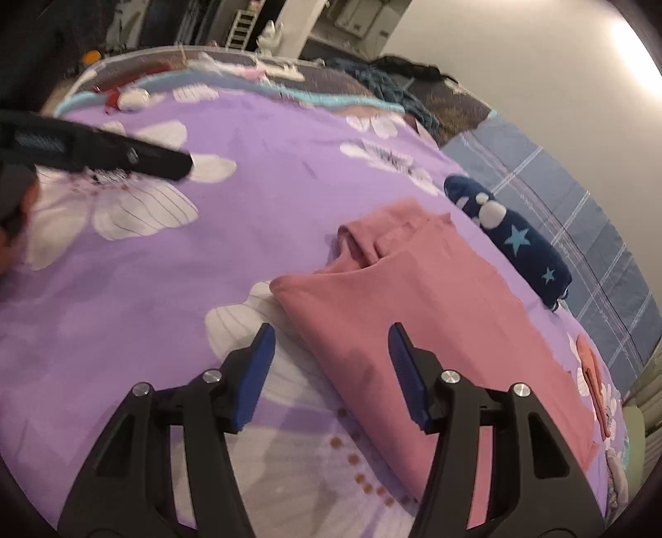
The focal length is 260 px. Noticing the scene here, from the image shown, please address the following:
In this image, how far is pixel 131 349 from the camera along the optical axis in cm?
9.2

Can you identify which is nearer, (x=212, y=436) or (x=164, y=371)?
(x=212, y=436)

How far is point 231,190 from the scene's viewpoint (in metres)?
0.196

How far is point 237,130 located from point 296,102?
0.883 feet

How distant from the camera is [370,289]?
16.5 centimetres

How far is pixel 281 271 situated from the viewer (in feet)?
0.528

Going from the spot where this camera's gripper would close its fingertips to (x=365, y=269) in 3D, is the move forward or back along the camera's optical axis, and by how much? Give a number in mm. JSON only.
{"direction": "forward", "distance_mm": 43}

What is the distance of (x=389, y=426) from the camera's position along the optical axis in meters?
0.105

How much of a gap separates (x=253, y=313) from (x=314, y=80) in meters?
0.807

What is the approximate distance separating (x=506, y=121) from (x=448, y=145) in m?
0.426

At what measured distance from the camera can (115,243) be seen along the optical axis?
119 mm

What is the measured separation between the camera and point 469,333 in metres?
0.182

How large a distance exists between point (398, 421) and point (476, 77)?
1619mm

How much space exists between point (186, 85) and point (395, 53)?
1.681 m

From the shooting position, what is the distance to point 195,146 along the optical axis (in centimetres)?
23.4

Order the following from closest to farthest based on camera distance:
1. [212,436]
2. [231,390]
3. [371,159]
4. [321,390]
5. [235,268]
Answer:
[212,436] < [231,390] < [321,390] < [235,268] < [371,159]

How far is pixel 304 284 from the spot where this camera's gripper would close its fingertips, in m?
0.033

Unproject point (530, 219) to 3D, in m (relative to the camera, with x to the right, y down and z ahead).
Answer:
(0.743, -0.161, 0.730)

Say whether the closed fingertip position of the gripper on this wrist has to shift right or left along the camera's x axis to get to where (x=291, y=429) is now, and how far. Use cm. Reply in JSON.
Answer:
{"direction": "left", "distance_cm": 2.0}

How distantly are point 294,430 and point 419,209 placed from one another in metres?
0.268

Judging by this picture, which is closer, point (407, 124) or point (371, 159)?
point (371, 159)

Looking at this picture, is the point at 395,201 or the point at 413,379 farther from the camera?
the point at 395,201

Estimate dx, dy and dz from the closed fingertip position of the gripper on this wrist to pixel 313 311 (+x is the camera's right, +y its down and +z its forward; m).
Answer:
(-0.011, -0.010, 0.008)

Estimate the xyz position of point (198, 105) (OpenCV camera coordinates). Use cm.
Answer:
(-20.7, -24.4, 30.0)

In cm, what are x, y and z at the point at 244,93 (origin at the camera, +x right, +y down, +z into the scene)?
(-16.9, -32.9, 39.4)

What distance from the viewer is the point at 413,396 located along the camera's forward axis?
0.250ft

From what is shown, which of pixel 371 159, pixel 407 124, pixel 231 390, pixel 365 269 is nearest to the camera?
pixel 231 390
